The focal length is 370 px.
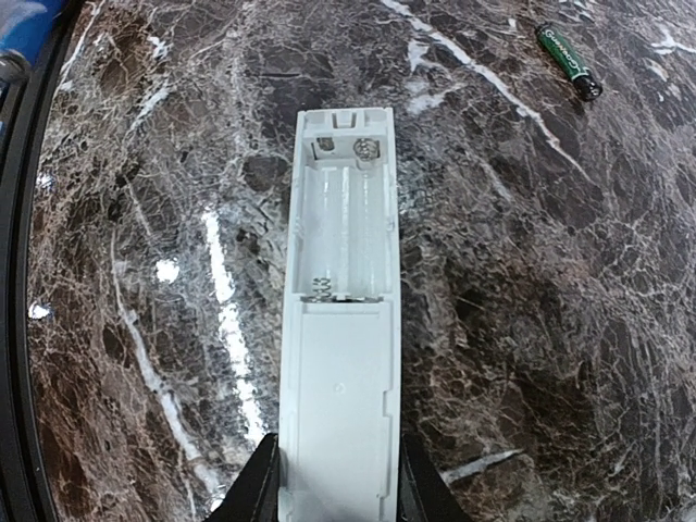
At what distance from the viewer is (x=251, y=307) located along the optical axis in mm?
117

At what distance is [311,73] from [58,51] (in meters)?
0.22

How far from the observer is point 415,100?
0.13 meters

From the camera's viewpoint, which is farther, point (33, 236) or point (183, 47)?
point (183, 47)

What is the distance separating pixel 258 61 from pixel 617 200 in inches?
6.29

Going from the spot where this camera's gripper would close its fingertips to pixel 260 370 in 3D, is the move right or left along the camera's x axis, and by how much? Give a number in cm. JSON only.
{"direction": "left", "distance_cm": 2.4}

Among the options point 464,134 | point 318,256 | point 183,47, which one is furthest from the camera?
point 183,47

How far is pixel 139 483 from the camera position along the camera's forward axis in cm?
10.4

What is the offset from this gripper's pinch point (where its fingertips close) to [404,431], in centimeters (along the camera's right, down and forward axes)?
(1.9, -0.3, 0.6)

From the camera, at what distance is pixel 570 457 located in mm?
89

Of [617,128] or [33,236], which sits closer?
[617,128]

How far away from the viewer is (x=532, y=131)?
4.79 inches

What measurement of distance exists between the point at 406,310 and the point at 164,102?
0.14m

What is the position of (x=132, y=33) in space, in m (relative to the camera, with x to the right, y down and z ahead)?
(-0.129, -0.143, 0.179)

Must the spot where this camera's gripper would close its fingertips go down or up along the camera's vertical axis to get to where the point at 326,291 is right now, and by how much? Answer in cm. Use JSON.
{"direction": "up", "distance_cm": 4.4}

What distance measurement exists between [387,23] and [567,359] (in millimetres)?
156

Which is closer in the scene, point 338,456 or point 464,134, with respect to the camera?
point 338,456

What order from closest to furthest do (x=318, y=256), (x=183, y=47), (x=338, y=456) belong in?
(x=338, y=456) < (x=318, y=256) < (x=183, y=47)

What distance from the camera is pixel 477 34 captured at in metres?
0.14

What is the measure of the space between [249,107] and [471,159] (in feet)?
0.29

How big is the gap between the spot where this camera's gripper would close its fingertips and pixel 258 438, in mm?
27

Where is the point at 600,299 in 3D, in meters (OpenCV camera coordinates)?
(0.087, 0.012, 0.101)

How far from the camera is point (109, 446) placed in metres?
0.11

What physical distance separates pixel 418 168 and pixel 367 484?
9.9 cm

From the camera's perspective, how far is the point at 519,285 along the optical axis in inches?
4.22

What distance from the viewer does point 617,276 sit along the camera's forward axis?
0.10 meters

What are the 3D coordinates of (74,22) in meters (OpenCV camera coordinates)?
(-0.213, -0.194, 0.206)
